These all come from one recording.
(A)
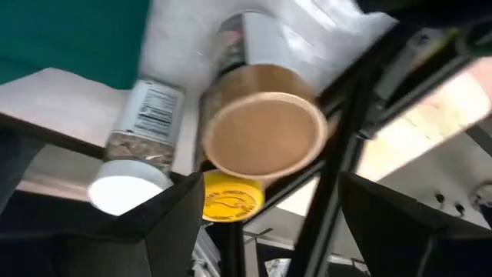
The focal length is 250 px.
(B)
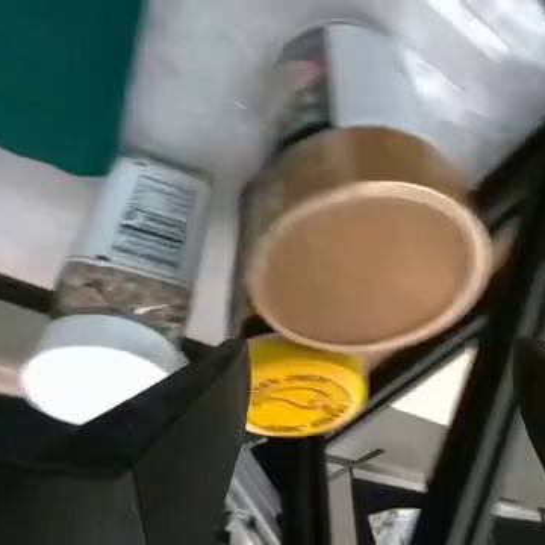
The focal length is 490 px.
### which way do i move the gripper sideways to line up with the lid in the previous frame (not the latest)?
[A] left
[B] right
A

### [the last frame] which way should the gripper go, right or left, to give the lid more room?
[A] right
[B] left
A

